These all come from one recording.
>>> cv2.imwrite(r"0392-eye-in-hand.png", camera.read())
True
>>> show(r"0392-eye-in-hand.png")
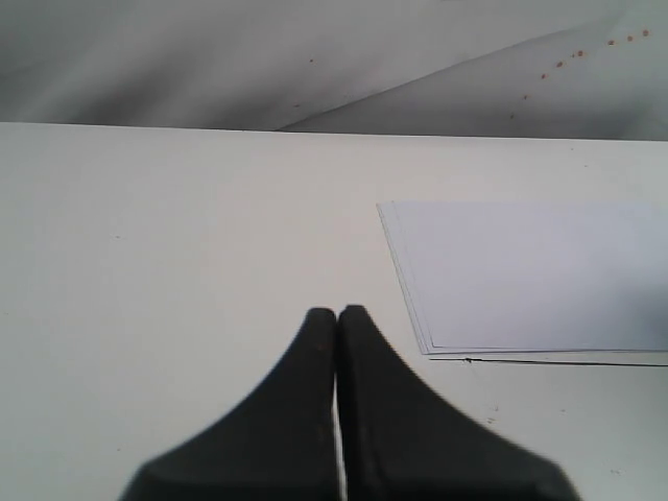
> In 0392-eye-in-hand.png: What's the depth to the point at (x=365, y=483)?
0.063 m
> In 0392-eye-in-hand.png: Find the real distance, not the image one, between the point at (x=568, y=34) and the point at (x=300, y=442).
0.783 m
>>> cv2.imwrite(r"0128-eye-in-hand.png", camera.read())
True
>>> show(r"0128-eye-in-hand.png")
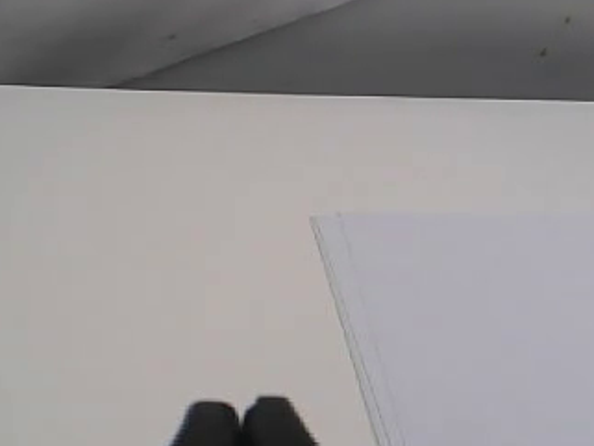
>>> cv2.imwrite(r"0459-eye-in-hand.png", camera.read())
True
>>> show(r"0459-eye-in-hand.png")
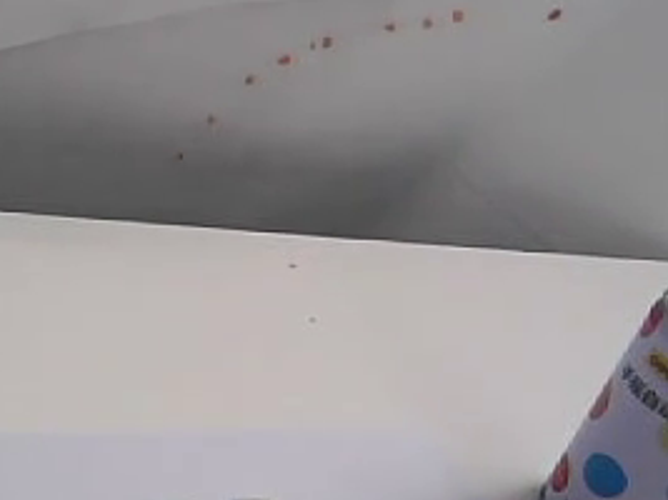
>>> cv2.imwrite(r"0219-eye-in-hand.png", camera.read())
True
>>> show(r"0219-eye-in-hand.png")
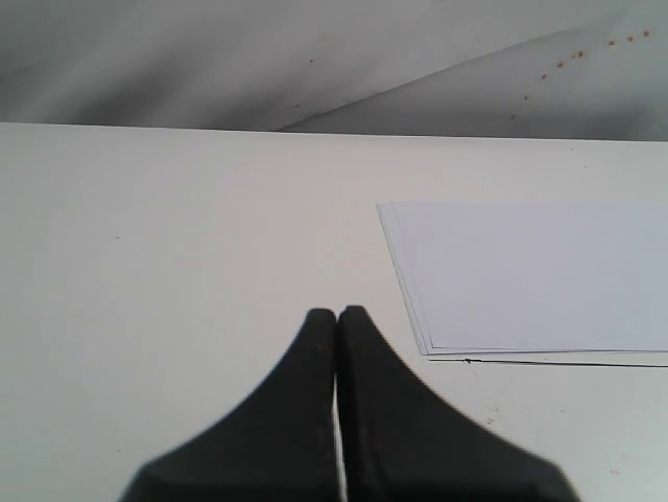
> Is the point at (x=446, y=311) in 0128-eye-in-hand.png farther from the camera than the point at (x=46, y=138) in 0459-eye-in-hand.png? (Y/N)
N
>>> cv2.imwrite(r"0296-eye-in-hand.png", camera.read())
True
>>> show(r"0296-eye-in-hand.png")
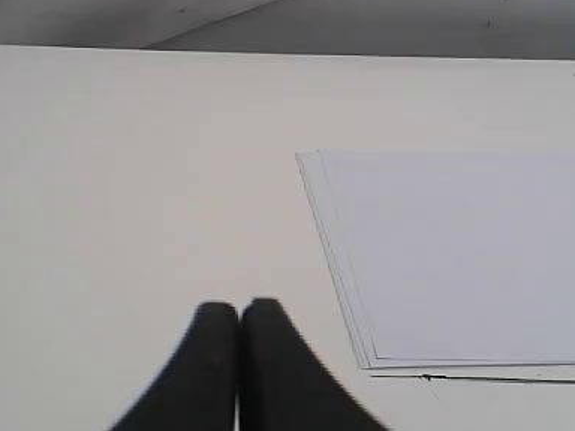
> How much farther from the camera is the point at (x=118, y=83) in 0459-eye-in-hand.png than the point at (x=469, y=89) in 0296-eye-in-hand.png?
0.106 m
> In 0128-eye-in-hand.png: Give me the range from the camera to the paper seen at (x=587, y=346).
0.461 m
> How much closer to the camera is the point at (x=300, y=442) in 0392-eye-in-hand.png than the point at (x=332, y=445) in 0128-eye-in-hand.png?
0.322 m
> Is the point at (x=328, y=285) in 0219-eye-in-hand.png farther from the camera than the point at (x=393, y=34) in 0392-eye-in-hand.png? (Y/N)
N
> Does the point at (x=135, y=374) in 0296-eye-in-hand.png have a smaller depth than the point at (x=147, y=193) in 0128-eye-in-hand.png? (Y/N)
Y
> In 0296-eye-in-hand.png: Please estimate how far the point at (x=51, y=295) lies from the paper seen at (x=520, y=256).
0.281 m
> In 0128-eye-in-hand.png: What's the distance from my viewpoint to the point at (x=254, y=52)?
0.776 m
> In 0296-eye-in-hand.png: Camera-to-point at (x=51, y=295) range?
0.398 m
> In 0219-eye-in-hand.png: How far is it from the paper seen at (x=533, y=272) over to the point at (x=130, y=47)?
0.579 m
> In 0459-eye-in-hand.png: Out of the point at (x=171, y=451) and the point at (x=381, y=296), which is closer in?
The point at (x=171, y=451)
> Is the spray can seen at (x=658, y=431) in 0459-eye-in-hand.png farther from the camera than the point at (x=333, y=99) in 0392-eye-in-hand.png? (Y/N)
N
